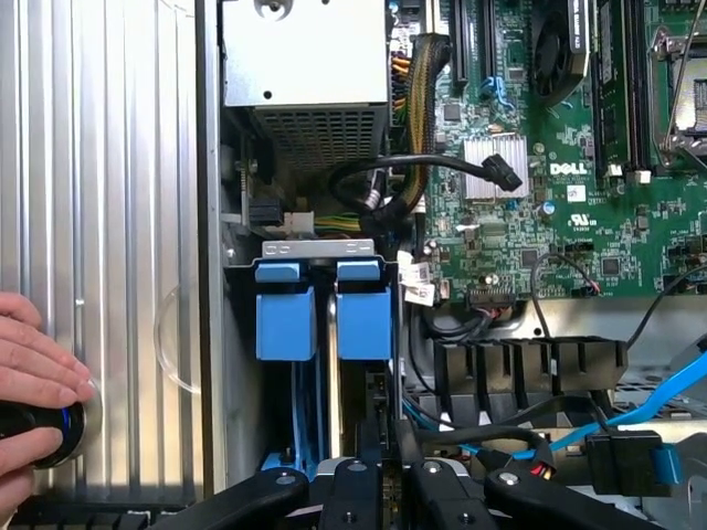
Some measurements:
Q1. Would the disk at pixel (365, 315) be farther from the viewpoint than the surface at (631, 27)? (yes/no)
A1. no

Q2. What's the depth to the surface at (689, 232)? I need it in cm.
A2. approx. 31.1 cm

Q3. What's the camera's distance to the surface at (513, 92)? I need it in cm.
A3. approx. 31.3 cm

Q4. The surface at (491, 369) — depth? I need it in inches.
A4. approx. 9.2 in

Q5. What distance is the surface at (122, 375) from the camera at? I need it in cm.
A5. approx. 33.3 cm

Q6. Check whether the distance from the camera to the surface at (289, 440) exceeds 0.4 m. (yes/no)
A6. no

